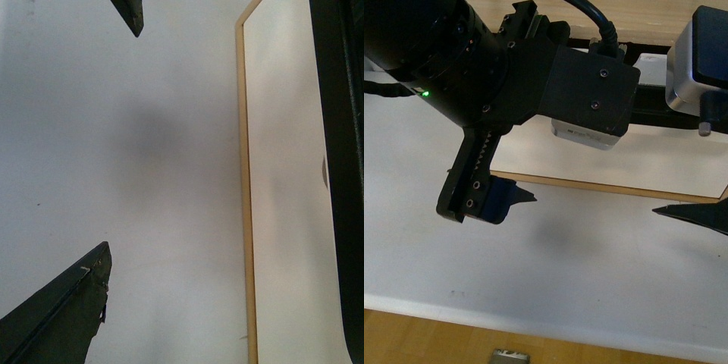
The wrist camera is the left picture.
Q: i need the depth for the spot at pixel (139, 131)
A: Roughly 9.2 inches.
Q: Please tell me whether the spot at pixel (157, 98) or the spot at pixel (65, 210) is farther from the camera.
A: The spot at pixel (157, 98) is further.
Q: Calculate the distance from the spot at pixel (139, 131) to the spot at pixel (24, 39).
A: Around 3.9 inches, point to point.
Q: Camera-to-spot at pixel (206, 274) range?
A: Roughly 9.1 inches from the viewpoint.
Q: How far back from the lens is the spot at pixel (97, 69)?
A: Roughly 9.1 inches.
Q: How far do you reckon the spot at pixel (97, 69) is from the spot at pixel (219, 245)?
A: Roughly 6.4 inches in a straight line.
